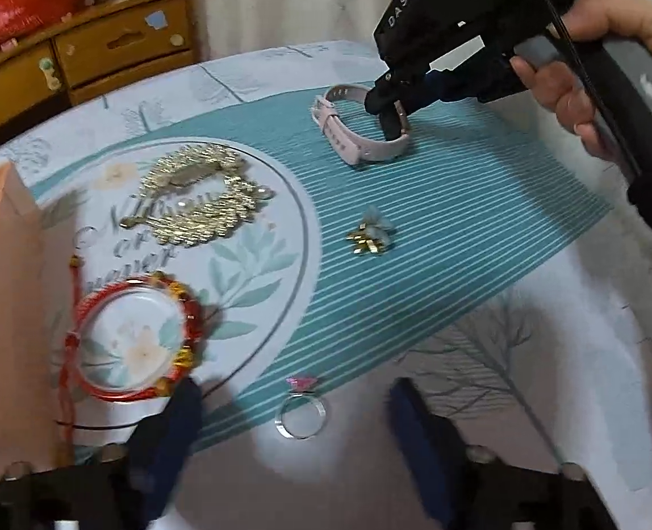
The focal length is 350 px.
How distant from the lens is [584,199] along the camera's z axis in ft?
0.74

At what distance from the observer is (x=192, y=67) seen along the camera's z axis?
0.33 m

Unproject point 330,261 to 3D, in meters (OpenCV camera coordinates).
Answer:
(0.002, -0.002, 0.161)

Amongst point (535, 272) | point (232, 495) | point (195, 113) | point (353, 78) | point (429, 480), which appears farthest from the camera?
point (353, 78)

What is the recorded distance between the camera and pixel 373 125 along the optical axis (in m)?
0.25

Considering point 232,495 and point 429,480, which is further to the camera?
point 232,495

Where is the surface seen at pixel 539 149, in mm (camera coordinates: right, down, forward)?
(196, -109, 264)

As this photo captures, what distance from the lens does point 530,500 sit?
54 mm

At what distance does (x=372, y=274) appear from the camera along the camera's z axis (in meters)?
0.16

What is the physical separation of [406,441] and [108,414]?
11.0cm

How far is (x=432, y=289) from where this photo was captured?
156 millimetres

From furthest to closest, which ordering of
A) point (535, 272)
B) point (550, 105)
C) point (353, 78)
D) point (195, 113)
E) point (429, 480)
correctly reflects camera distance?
1. point (353, 78)
2. point (195, 113)
3. point (535, 272)
4. point (550, 105)
5. point (429, 480)

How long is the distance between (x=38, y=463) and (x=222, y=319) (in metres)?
0.10

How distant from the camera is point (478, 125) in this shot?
0.892 feet

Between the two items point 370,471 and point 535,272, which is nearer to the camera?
point 370,471

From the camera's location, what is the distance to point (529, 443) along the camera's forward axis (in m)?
0.11

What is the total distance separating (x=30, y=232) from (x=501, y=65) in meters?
0.29

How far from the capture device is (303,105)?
26.2 centimetres

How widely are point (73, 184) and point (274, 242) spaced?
15.8 centimetres

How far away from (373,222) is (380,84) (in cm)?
9.9

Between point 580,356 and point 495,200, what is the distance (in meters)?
0.11

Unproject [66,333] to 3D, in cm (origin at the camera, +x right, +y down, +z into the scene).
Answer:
(-11.8, 2.9, 12.5)

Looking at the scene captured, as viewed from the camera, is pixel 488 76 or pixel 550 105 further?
pixel 488 76
